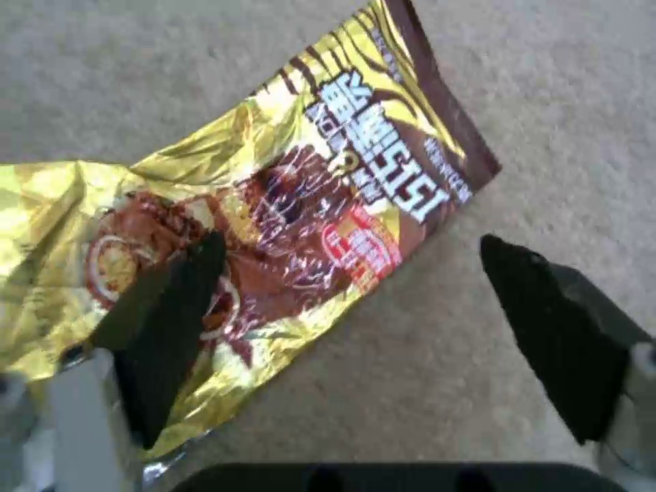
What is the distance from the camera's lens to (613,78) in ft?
0.60

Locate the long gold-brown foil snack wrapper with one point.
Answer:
(274, 206)

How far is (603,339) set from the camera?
76 mm

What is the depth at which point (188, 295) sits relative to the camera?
9.8 cm

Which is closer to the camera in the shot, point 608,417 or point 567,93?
point 608,417

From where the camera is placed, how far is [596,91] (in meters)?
0.18

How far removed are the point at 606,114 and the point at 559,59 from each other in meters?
0.03

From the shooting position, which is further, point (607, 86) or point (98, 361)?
point (607, 86)

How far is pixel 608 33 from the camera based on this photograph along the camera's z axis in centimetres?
18.5

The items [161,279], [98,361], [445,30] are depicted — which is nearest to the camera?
[98,361]

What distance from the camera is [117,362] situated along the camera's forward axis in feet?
0.23

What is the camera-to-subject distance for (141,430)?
0.07 m

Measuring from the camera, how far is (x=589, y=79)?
0.18 metres

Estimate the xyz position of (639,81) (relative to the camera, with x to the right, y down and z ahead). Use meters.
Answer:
(0.173, -0.069, 0.185)

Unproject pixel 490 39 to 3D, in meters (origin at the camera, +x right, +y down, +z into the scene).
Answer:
(0.090, -0.087, 0.183)

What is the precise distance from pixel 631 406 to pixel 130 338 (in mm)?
108

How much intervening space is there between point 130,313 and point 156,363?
1.1cm
